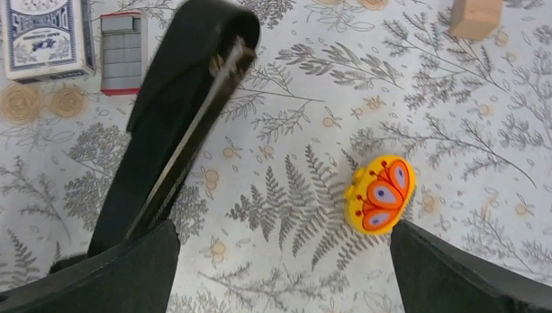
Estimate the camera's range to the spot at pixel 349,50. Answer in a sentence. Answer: Along the camera's viewing axis, the spot at pixel 349,50 is 345 mm out.
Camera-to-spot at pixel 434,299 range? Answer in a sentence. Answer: The camera depth at the spot at pixel 434,299 is 102 mm.
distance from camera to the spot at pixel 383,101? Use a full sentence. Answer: The distance from the camera to the spot at pixel 383,101 comes out to 336 mm.
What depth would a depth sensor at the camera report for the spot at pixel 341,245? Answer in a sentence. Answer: Seen from the camera, the spot at pixel 341,245 lies at a depth of 315 mm.
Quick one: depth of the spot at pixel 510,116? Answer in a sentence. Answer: The z-distance from the camera to the spot at pixel 510,116 is 331 mm.
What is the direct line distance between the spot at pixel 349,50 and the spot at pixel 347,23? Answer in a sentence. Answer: A straight line from the spot at pixel 349,50 to the spot at pixel 347,23 would be 24 mm long.
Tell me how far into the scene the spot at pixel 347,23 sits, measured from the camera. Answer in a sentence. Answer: As far as I can tell, the spot at pixel 347,23 is 349 mm from the camera.
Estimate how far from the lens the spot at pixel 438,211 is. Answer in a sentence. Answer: The estimated depth of the spot at pixel 438,211 from the camera is 318 mm.
